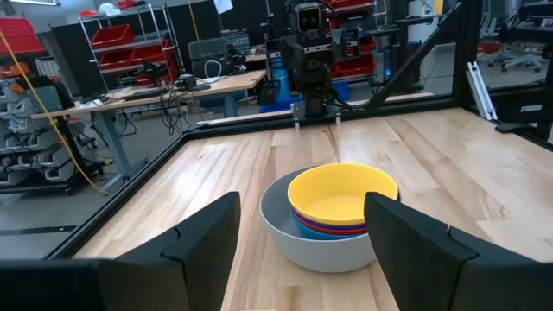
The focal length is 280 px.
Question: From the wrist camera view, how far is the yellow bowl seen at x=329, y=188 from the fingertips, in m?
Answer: 0.244 m

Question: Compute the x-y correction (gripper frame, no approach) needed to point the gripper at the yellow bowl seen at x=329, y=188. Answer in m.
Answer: right by 0.052 m and down by 0.099 m

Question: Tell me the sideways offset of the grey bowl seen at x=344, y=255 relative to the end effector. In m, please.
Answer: right by 0.050 m

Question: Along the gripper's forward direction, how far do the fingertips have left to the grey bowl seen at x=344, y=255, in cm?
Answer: 11.7 cm

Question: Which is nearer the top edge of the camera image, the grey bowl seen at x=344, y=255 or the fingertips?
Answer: the fingertips

